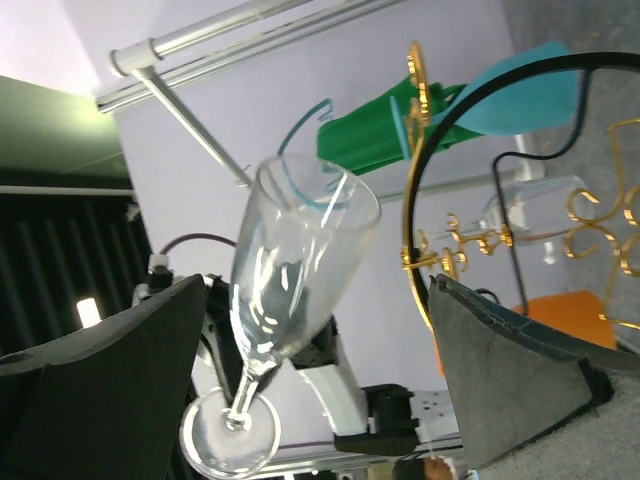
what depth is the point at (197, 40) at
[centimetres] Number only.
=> 43.9
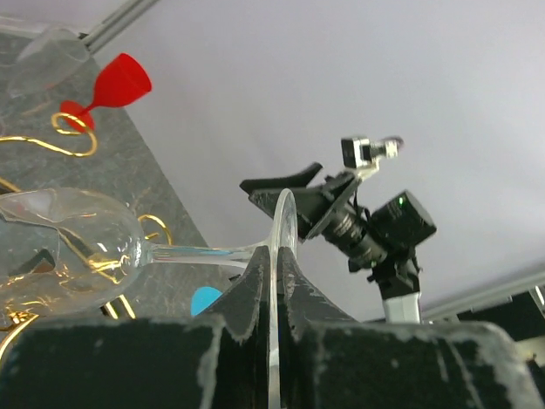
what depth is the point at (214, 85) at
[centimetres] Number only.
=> 84.9
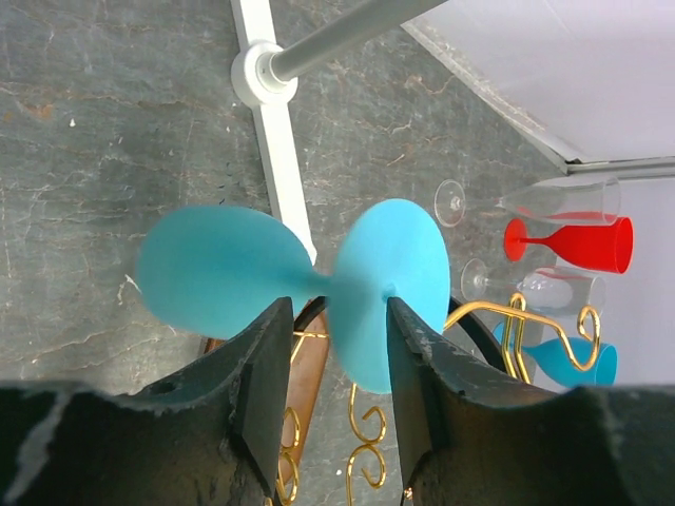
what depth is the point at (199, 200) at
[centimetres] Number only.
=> 36.7
